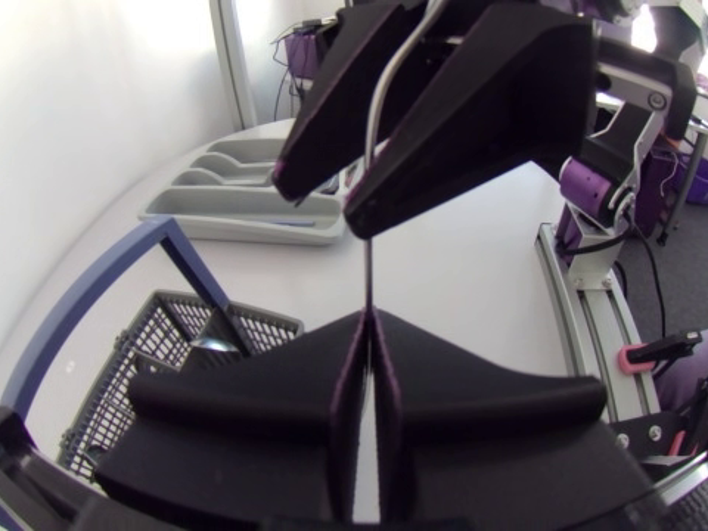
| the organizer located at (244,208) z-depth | 52 cm |
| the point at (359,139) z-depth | 11 cm |
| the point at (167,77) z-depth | 77 cm |
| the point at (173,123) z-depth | 85 cm |
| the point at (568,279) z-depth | 31 cm |
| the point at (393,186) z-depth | 7 cm |
